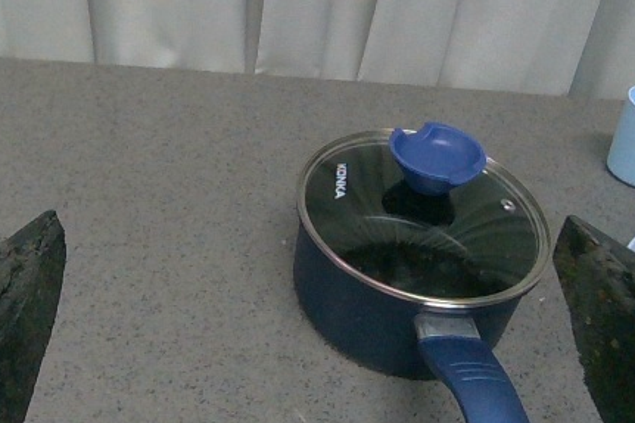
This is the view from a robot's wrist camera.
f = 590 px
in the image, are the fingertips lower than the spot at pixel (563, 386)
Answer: no
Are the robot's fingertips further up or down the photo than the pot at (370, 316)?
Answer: up
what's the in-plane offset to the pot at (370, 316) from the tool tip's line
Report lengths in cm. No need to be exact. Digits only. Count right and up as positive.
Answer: 6, -21
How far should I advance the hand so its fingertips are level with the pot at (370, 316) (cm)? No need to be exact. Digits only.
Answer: 17
